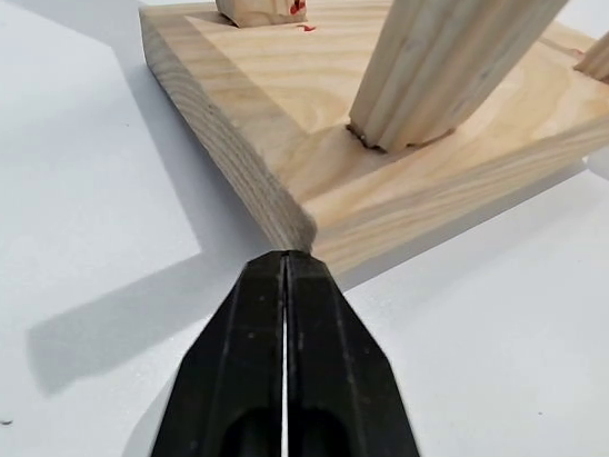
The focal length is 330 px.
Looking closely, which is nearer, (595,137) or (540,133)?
(540,133)

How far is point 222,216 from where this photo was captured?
0.147m

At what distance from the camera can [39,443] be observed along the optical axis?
88 mm

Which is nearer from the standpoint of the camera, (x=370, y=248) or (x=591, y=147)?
(x=370, y=248)

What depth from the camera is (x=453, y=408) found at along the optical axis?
0.410 ft

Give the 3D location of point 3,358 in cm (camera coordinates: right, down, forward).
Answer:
(-9.3, 4.0, 9.7)

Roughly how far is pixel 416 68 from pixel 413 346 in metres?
0.099

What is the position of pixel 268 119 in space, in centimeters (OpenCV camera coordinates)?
(-1.3, -3.7, 11.7)

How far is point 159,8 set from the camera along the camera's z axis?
0.176 meters

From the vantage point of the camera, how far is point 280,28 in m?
0.178

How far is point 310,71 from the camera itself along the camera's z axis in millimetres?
148

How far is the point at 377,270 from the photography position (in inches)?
5.82

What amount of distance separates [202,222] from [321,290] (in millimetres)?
86

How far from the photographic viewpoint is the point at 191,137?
0.555 ft

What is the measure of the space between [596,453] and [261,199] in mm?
165

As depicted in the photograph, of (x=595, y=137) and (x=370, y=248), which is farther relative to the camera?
(x=595, y=137)
